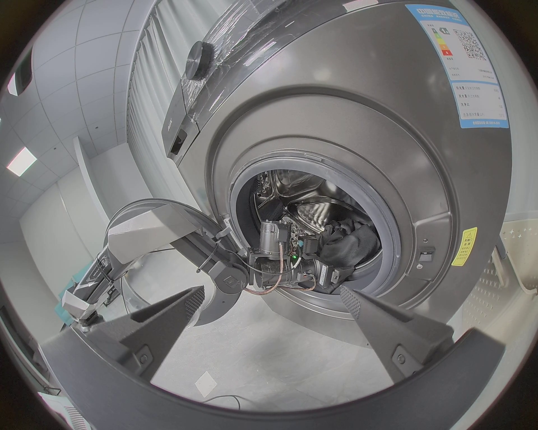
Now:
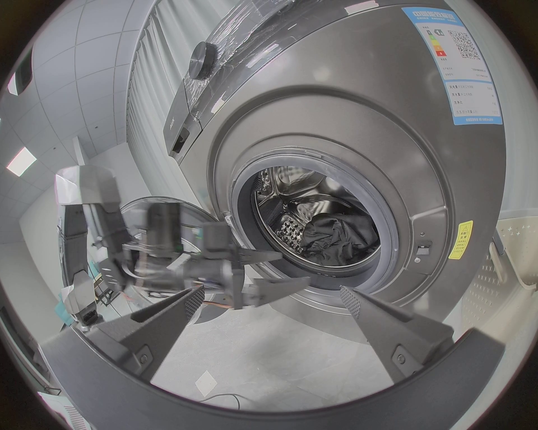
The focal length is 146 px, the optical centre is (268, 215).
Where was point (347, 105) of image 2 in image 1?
[348, 106]
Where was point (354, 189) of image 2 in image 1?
[355, 193]
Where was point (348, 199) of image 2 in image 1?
[350, 202]
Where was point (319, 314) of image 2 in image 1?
[319, 318]
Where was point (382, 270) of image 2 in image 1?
[383, 275]
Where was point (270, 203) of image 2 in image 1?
[270, 205]
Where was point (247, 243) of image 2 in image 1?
[246, 245]
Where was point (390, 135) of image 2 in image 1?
[393, 137]
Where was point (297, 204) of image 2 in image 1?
[297, 206]
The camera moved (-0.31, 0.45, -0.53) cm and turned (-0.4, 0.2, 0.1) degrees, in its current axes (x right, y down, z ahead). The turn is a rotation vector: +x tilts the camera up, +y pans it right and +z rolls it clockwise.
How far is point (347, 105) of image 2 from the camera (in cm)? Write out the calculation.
Match in image 1: (348, 106)
Lens distortion: too large to triangulate
Depth by eye ≈ 10.3 cm
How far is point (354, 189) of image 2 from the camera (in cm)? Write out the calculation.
Match in image 1: (355, 193)
Lens distortion: too large to triangulate
Depth by eye ≈ 14.5 cm
